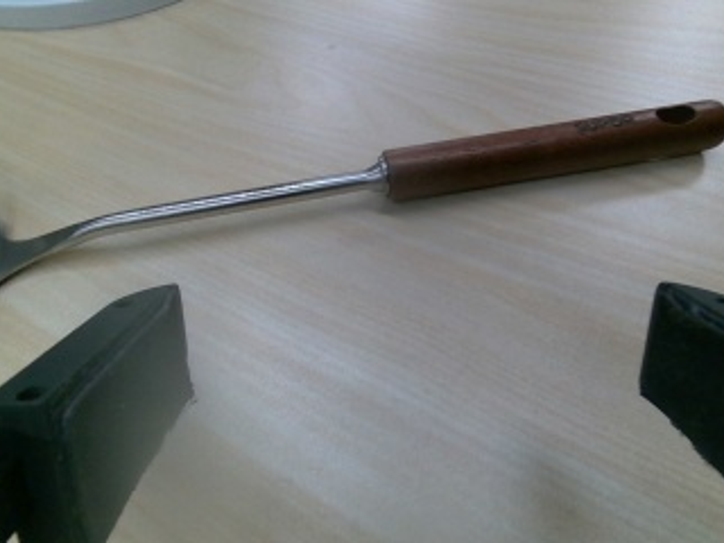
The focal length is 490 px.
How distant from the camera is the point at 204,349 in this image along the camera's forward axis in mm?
143

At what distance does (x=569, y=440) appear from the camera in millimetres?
124

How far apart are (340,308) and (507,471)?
6.4cm

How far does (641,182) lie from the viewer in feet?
0.572

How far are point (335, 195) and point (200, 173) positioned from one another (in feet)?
0.177

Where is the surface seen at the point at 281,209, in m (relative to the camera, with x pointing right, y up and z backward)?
(-0.028, 0.022, -0.174)

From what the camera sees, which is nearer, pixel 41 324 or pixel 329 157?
pixel 41 324

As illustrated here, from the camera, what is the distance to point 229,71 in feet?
0.741

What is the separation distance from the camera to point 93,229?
6.51 inches

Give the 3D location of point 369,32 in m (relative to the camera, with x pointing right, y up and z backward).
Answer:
(0.004, 0.117, -0.240)

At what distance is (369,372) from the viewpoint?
13.7 cm

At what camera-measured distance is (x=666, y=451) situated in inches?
4.76

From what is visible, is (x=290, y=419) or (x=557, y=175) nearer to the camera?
(x=290, y=419)

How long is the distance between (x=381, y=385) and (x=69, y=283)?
10.7 cm

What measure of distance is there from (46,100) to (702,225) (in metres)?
0.267

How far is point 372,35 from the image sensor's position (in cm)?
23.9

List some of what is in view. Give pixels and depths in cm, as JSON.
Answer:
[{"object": "ladle", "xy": [342, 179], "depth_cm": 17.1}]

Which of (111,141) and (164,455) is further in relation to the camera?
(111,141)
